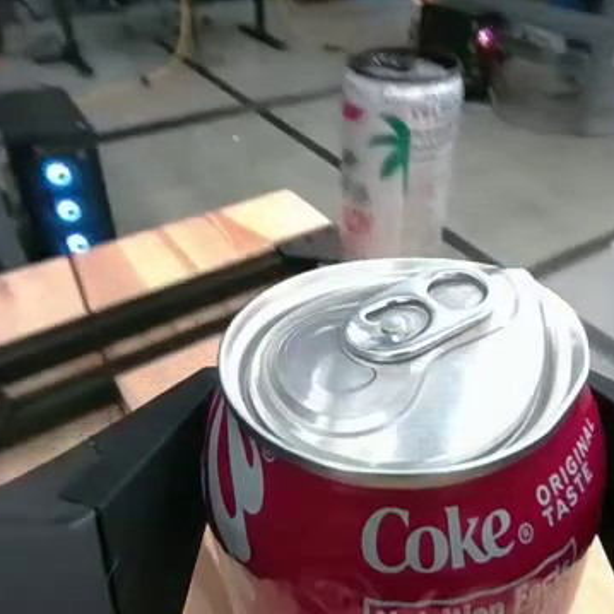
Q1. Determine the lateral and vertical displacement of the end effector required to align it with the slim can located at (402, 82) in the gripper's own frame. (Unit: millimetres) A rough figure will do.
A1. right by 11; up by 60

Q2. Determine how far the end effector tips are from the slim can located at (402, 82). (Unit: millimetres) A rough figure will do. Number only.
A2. 183

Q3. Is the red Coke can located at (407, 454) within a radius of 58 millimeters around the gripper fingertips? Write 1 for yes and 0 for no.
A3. 1

